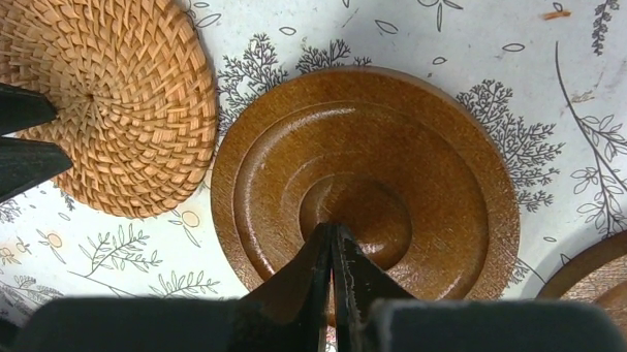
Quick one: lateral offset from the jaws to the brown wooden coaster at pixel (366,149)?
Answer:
right by 0.4 inches
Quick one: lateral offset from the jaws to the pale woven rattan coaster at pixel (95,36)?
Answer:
left by 3.5 inches
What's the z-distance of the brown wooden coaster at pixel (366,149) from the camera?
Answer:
5.2 inches
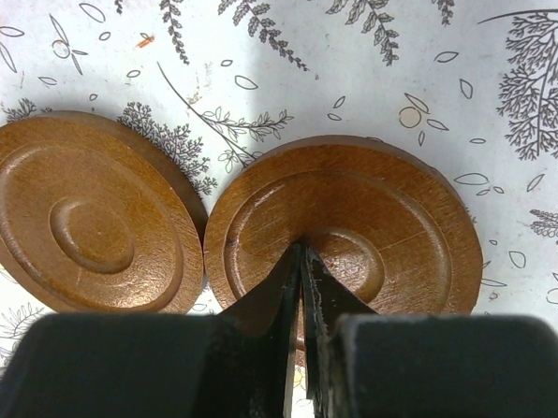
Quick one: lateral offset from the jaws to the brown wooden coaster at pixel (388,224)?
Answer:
right by 1.3 inches
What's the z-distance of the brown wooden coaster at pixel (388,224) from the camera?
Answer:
5.3 inches
